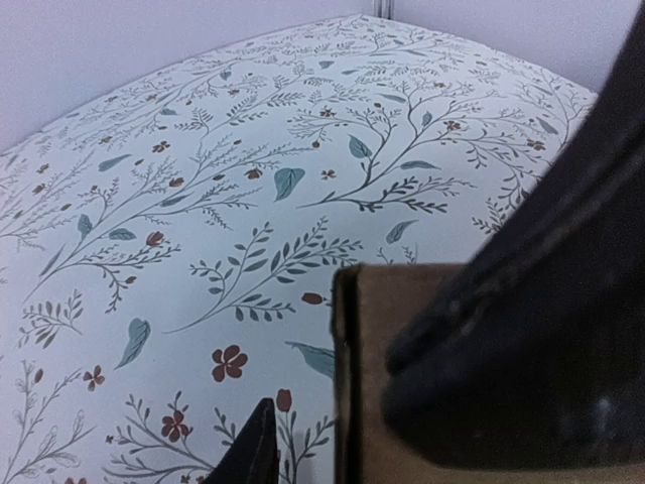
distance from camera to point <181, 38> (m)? Roughly 0.414 meters from the viewpoint.
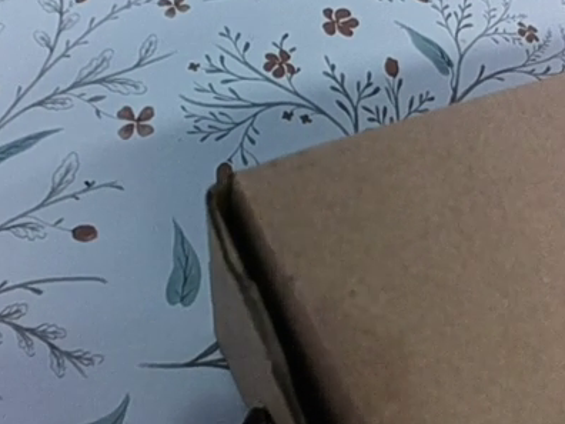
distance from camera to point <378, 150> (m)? Roughly 0.066 meters from the viewpoint.
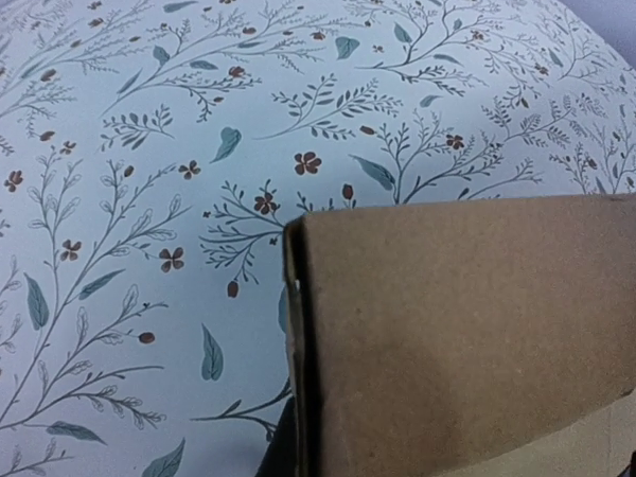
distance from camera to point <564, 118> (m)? Roughly 0.263 meters from the viewpoint.
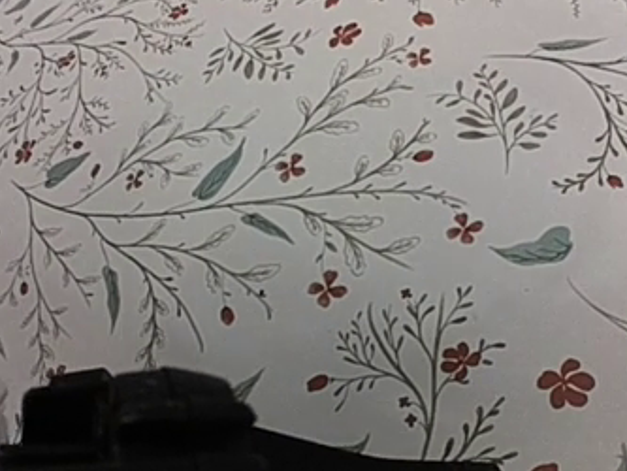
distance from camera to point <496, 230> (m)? Roughly 0.221 meters from the viewpoint.
